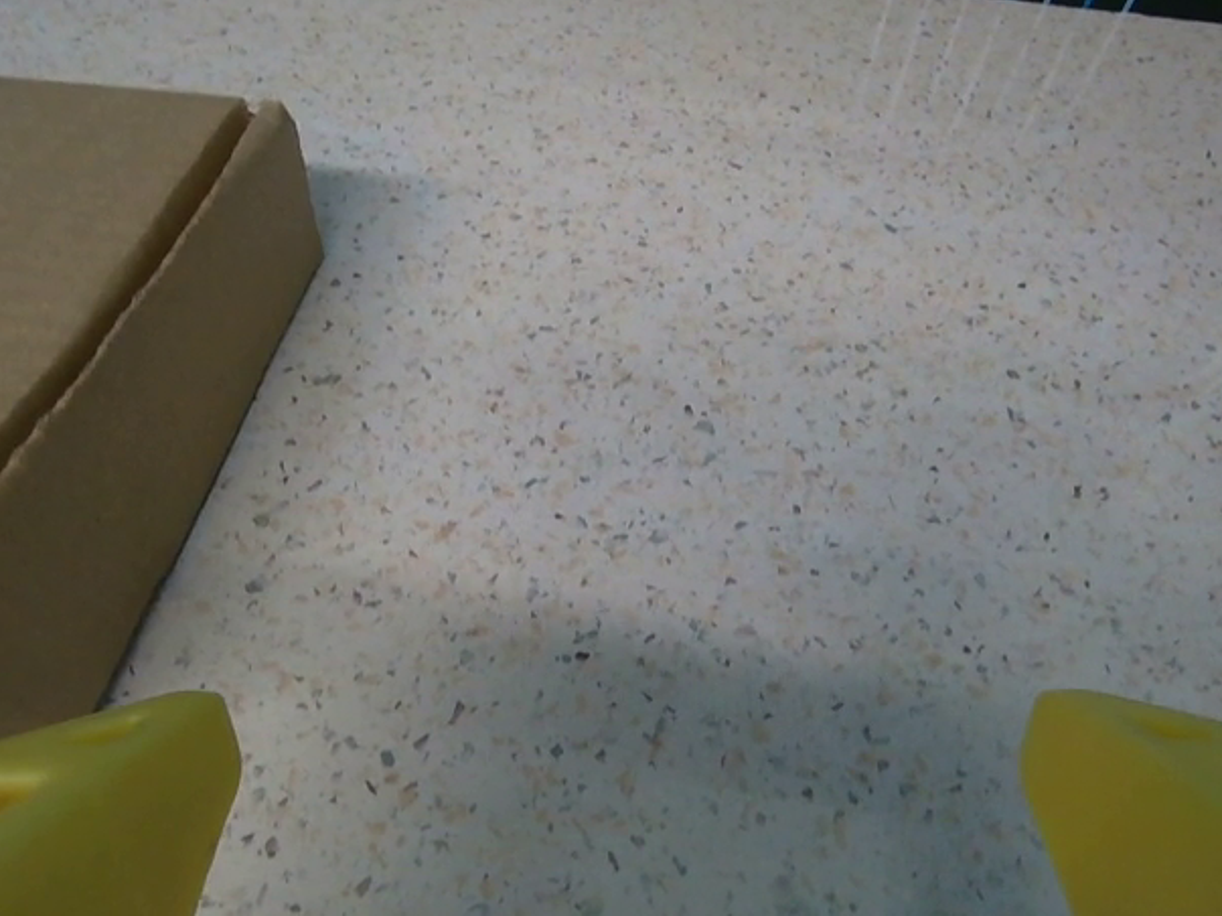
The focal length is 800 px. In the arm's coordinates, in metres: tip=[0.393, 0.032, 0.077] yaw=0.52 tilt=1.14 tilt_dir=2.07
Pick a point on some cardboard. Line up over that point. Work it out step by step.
Cardboard: at (140, 238)
Going straight down, the gripper lands at: (608, 855)
Gap right in the image ≈ -0.101 m
Gap up in the image ≈ 0.106 m
Image right, in the arm's axes = (cos(yaw), sin(yaw)) = (cos(0.52), sin(0.52)) = (0.868, 0.497)
Image up, in the arm's axes = (-sin(yaw), cos(yaw)) = (-0.497, 0.868)
Move = gap right · image right + gap up · image up = -0.101 · (0.868, 0.497) + 0.106 · (-0.497, 0.868) = (-0.140, 0.042) m
New position = tip + move = (0.393, 0.032) + (-0.140, 0.042) = (0.253, 0.074) m
Distance to move = √((-0.140)² + 0.042²) = 0.146 m
Lined up before moving (within 0.02 m)? 0.146 ≥ 0.02, so no
